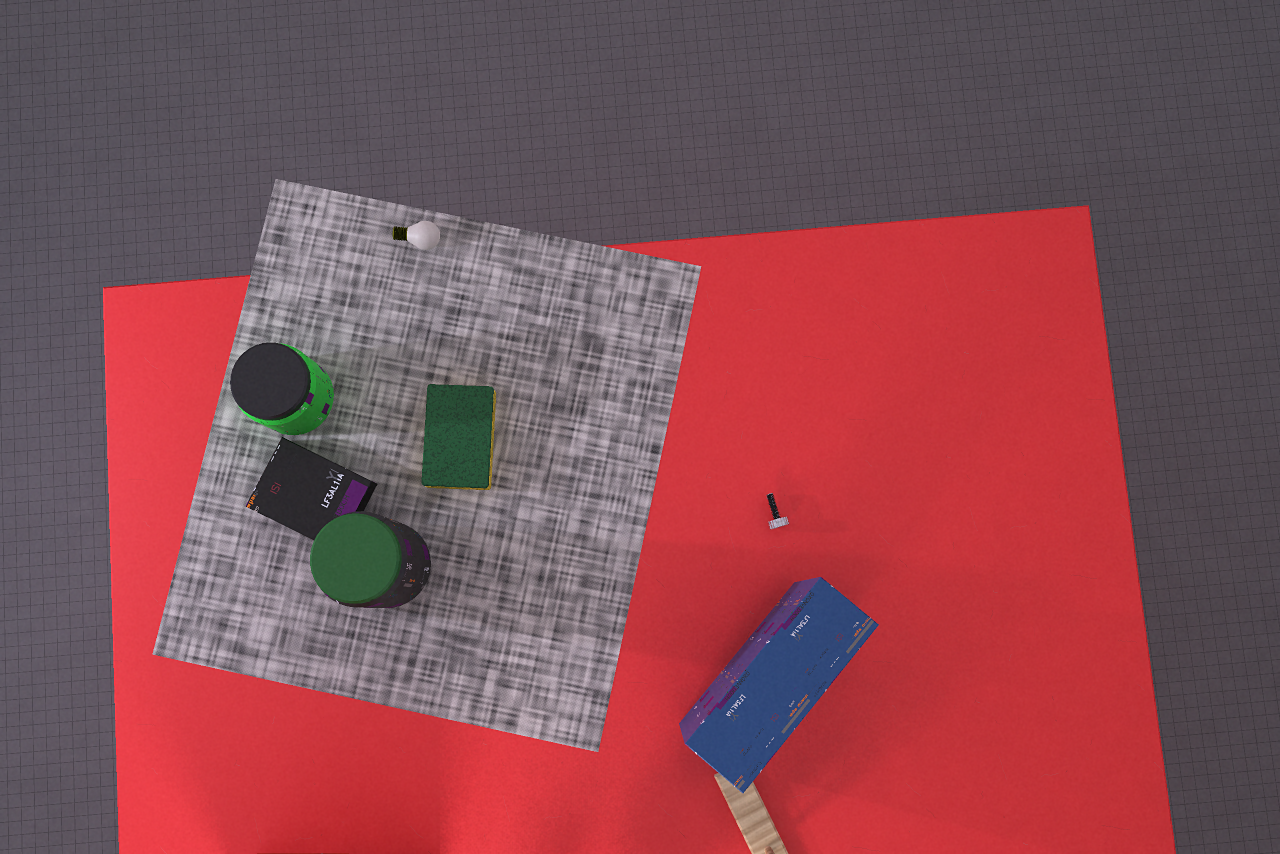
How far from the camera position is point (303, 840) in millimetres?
1233

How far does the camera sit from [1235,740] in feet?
6.624

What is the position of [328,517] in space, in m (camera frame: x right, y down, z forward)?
(-0.290, 0.084, 1.246)

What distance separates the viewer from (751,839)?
1219mm

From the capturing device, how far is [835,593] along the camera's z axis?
41.88 inches

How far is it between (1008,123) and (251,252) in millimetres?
1232

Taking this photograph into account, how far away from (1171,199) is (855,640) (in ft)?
4.528

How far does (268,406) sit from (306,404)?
0.114 feet

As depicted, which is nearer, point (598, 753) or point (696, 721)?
point (696, 721)

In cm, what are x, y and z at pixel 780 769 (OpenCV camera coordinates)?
(13.0, 31.7, 123.9)

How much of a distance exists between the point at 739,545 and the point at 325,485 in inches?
15.47

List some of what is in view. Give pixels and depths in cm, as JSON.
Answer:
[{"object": "bulb", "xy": [419, 234], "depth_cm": 128.3}, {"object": "jar", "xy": [369, 561], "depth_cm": 111.6}]

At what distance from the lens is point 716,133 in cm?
215.6

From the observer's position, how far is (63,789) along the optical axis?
6.626 feet

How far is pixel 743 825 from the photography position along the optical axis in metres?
1.221

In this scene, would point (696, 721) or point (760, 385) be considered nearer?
point (696, 721)

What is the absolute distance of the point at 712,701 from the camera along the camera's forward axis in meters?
1.106
